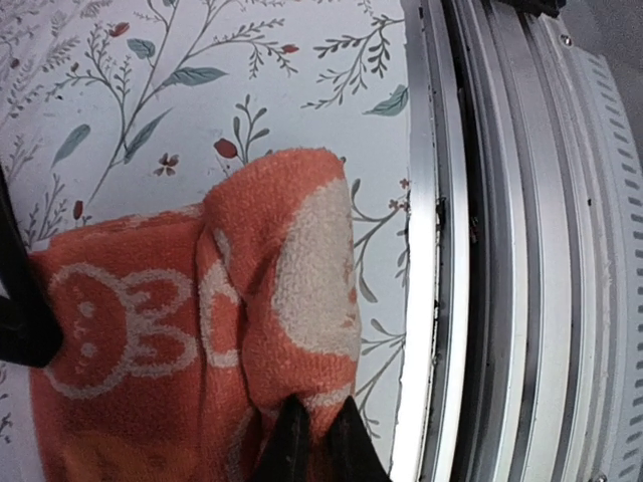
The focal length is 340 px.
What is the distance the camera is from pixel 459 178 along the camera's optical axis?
159mm

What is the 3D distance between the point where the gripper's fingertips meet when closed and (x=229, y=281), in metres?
0.047

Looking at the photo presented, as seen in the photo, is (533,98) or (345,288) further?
(533,98)

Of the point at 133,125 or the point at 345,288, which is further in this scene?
the point at 133,125

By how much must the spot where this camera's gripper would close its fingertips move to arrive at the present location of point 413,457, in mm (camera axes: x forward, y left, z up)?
(20, -38, -37)

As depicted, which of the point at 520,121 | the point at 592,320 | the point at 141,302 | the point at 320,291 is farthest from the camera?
the point at 520,121

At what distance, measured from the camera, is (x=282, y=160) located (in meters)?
0.091

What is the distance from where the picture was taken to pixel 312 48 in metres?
0.149

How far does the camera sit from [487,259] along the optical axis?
14.9 cm

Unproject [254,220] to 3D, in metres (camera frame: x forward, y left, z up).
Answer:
(0.090, 0.017, 0.004)

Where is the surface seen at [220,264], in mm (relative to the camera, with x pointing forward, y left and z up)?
(97, 29, -8)

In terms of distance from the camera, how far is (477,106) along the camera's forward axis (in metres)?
0.160

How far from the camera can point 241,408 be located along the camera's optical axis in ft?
0.303

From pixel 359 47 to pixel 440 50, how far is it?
50 mm

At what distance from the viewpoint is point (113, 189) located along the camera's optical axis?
12.5cm

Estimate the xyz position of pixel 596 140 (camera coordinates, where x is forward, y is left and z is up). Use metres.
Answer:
(0.154, -0.167, 0.058)

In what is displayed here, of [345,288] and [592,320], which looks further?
[592,320]

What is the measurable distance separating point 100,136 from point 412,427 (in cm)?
18.2

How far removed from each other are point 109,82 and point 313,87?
10.2cm

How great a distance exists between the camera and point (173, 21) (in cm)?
14.7

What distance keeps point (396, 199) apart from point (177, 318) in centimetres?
9.3

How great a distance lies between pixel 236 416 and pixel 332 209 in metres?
0.068

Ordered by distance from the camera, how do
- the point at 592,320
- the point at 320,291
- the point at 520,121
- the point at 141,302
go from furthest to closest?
1. the point at 520,121
2. the point at 592,320
3. the point at 141,302
4. the point at 320,291

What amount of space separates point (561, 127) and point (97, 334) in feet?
0.792

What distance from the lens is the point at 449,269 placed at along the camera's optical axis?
0.149 meters

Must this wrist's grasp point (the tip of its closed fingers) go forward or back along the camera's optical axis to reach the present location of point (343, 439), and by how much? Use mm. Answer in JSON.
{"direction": "back", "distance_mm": 24}

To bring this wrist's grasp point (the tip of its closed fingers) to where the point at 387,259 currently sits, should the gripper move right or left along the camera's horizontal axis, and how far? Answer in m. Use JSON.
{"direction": "right", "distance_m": 0.026}
